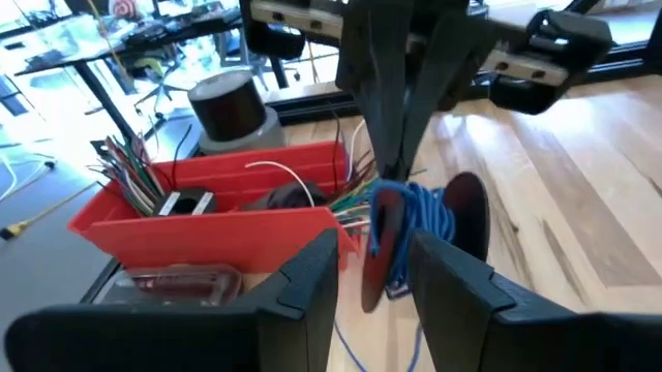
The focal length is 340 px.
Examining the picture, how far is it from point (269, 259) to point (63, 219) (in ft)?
7.817

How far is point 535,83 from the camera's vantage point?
198mm

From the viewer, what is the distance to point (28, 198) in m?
2.380

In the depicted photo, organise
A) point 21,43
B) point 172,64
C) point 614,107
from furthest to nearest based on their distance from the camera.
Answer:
point 172,64 > point 21,43 > point 614,107

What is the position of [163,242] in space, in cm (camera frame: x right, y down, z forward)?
(-17.4, 5.4, 34.1)

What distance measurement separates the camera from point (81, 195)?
2.263 metres

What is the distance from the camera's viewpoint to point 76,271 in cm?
166.6

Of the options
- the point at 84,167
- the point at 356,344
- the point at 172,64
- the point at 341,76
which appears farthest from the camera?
the point at 172,64

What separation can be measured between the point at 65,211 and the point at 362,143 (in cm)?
242.2

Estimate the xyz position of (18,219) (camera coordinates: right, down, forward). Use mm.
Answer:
(-2089, 201, 2188)

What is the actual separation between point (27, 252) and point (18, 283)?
0.265 metres

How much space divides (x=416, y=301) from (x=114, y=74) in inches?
139.65

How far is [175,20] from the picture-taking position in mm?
1963

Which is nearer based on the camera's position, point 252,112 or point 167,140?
point 252,112

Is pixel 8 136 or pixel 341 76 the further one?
pixel 8 136

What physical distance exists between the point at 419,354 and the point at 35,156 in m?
3.866

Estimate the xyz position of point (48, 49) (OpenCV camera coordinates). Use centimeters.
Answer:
(-172.9, -84.9, 200.2)

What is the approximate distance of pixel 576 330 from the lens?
37 mm

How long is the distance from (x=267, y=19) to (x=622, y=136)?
463mm

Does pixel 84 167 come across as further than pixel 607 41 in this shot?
Yes

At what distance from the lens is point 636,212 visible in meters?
0.327

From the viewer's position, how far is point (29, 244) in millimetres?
1936

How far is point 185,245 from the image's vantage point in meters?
0.341
